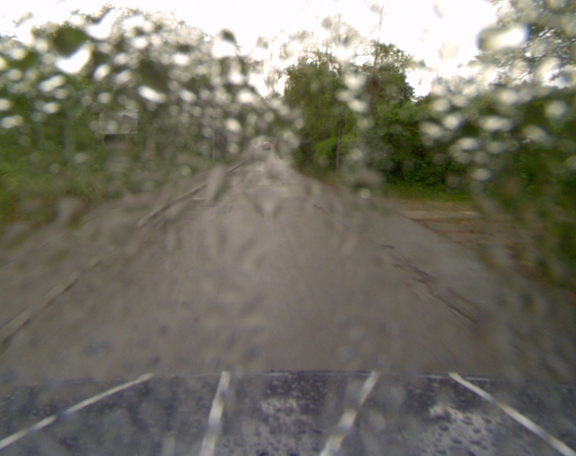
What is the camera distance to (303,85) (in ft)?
68.1

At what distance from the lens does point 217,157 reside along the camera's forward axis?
36.1m

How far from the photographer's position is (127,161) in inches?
589

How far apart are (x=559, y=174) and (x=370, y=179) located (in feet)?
15.4

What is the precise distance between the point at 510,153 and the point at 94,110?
13.5 metres

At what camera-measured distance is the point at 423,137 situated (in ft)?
47.8

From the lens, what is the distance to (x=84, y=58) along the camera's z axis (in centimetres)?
1908

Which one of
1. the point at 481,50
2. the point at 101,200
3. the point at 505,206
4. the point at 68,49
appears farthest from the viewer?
the point at 68,49

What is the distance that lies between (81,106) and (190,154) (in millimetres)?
14508

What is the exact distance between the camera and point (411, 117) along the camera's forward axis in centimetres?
1405

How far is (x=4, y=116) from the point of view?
10.2 metres

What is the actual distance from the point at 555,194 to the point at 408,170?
3702 mm

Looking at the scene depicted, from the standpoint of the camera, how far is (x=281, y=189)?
17.5m

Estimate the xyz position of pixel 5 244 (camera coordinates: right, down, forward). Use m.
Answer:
(-4.45, 0.28, 6.56)

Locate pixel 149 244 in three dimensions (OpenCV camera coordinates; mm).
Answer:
(-2363, 281, 7344)

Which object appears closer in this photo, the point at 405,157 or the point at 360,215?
the point at 360,215

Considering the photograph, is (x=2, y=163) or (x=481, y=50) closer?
(x=2, y=163)

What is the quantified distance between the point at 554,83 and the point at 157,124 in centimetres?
1637

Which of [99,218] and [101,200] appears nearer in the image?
[99,218]

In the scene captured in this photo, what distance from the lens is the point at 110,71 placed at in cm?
1891

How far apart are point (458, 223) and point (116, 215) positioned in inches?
280

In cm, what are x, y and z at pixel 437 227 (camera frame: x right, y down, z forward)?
(276, -7, 899)

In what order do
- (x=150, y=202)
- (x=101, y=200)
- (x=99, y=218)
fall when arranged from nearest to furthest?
(x=99, y=218) < (x=101, y=200) < (x=150, y=202)
